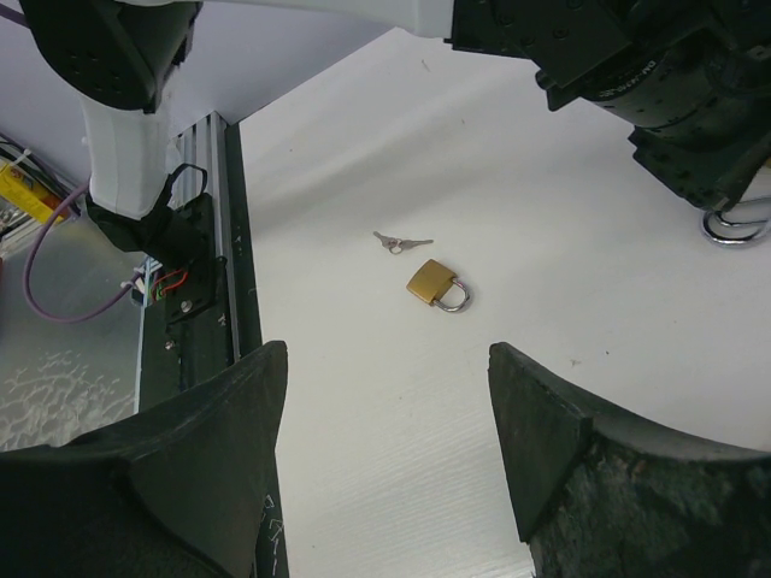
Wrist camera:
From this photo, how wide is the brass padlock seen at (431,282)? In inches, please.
about 1.5 in

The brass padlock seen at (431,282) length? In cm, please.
about 5.5 cm

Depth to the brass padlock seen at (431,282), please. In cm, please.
about 42.6 cm

